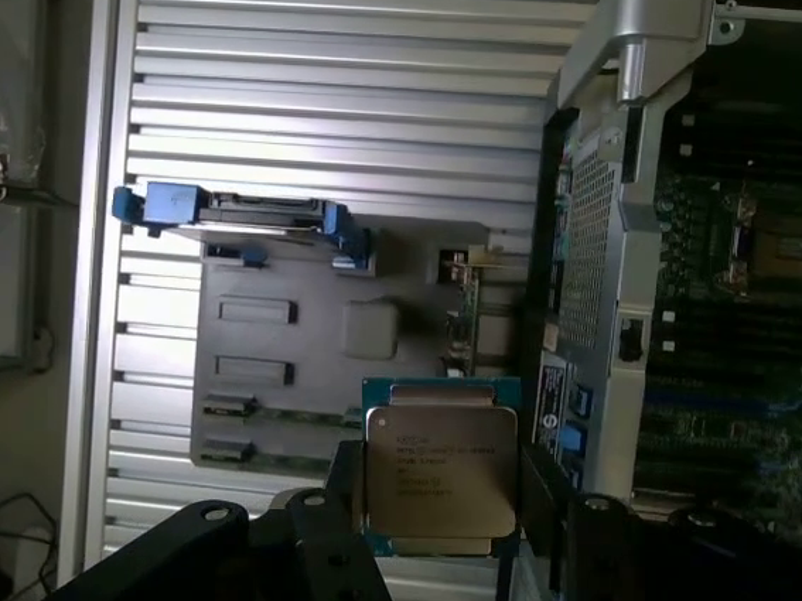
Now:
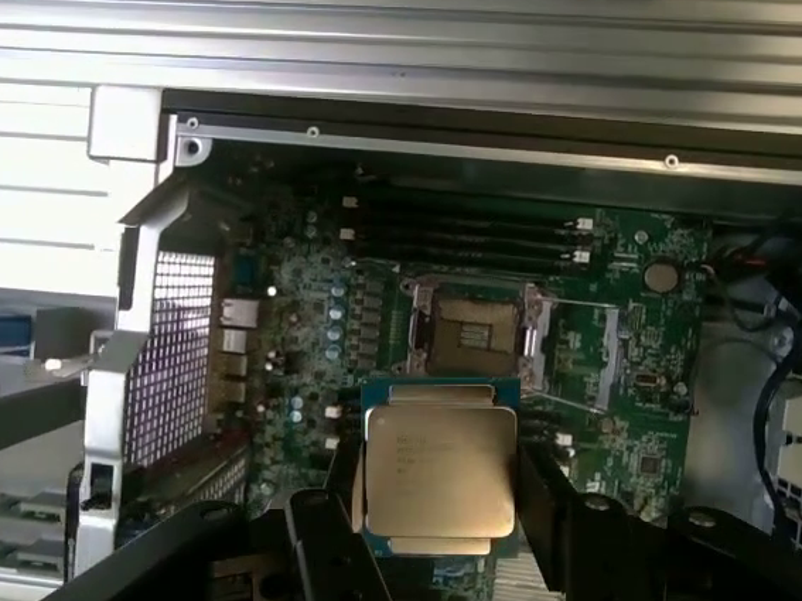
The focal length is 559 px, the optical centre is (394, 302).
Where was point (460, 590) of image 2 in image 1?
[773, 487]
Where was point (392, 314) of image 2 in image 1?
[712, 228]
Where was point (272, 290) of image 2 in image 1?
hidden
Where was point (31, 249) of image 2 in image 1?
[336, 171]
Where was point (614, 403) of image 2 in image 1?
out of view
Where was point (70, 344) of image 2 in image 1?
[384, 261]
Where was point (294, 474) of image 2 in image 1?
hidden
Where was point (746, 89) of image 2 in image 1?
out of view
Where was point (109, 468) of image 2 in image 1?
[638, 323]
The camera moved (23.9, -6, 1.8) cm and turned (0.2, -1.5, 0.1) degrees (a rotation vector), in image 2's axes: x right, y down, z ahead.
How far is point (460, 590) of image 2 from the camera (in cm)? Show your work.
Same point in image 1: (773, 487)
Lens distortion: small
Corrected for the turn = (773, 487) rotated by (-0.2, 1.5, -0.1) degrees = (796, 492)
Shift in x = 796 - 460 = 336 px
Pixels from centre = 796 - 394 = 402 px
Depth = (focal length * move right - pixels from centre * move ahead) / shift = (559 * 23.9 - 402 * 1.8) / 336 = (13360.1 - 723.6) / 336 = 12636.5 / 336 = 37.6 cm
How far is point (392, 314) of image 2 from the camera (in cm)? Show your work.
Same point in image 1: (712, 228)
Lens distortion: small
Corrected for the turn = (712, 228) rotated by (-0.2, 1.5, -0.1) degrees = (731, 228)
Shift in x = 731 - 392 = 339 px
Pixels from centre = 731 - 394 = 337 px
Depth = (focal length * move right - pixels from centre * move ahead) / shift = (559 * 23.9 - 337 * 1.8) / 339 = (13360.1 - 606.6) / 339 = 12753.5 / 339 = 37.6 cm
